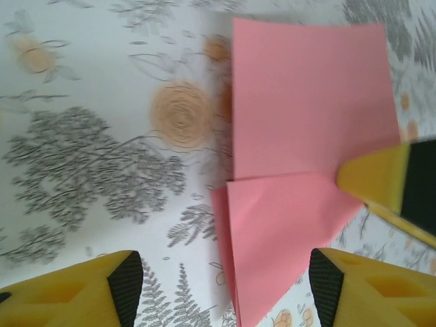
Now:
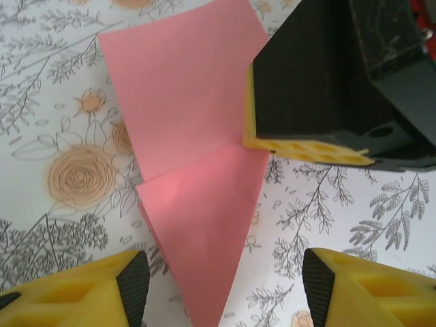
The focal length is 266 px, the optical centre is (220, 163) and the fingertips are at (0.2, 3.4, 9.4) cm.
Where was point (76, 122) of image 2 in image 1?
[196, 61]
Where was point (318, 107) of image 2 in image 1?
out of view
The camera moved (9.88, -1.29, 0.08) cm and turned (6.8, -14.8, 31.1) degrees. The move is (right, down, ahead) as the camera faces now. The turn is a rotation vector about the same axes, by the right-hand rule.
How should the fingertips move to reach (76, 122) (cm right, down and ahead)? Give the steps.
Same point in image 1: (196, 61)
Lens distortion: small
Without the rotation = (196, 61) rotated by (-6.8, 14.8, -31.1) degrees = (222, 103)
Parallax in x = 222 − 76 = 146 px
Pixels from centre = 222 − 220 = 2 px
Depth = (focal length × move right − pixels from centre × move ahead) / parallax = (266 × 9.88 − 2 × 0.08) / 146 = (2628.08 − 0.16) / 146 = 2627.92 / 146 = 18.0 cm
Right of the camera = (x − centre x) × depth / focal length = (76 − 220) × 18.0 / 266 = -9.7 cm
Down from the camera = (y − centre y) × depth / focal length = (122 − 163) × 18.0 / 266 = -2.8 cm
Offset = (right, down, depth) − fingertips = (-9.7, -2.8, 18.0) − (0.2, 3.4, 9.4) = (-9.9, -6.2, 8.6) cm
Between the fingers? no
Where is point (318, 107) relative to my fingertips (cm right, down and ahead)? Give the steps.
Same point in image 1: out of view, so can't triangulate
Depth by eye ≈ 7.9 cm
Right of the camera = (x − centre x) × depth / focal length = (318 − 220) × 7.9 / 266 = 2.9 cm
Down from the camera = (y − centre y) × depth / focal length = (107 − 163) × 7.9 / 266 = -1.7 cm
Offset = (right, down, depth) − fingertips = (2.9, -1.7, 7.9) − (0.2, 3.4, 9.4) = (2.7, -5.1, -1.5) cm
Between the fingers? no
